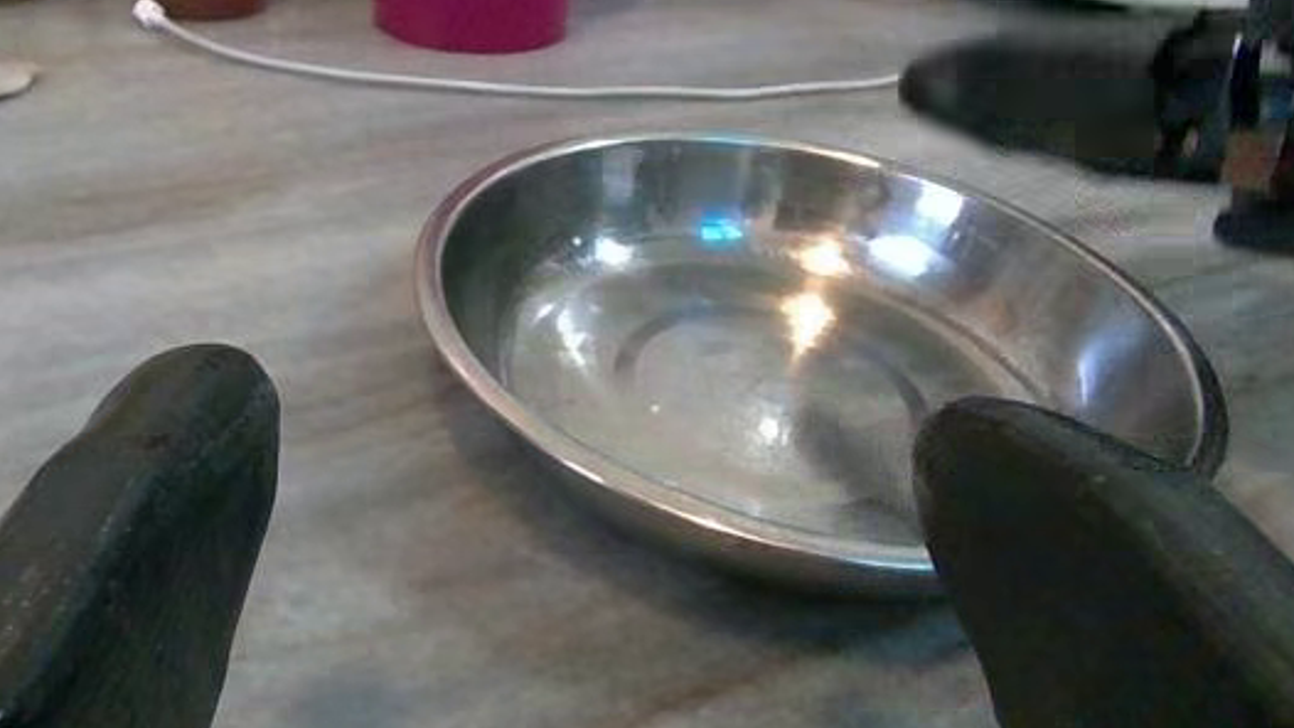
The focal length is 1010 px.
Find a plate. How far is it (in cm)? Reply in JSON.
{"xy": [795, 340], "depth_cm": 22.7}
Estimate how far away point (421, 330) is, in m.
0.222
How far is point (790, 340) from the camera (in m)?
0.227
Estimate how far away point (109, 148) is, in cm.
29.6
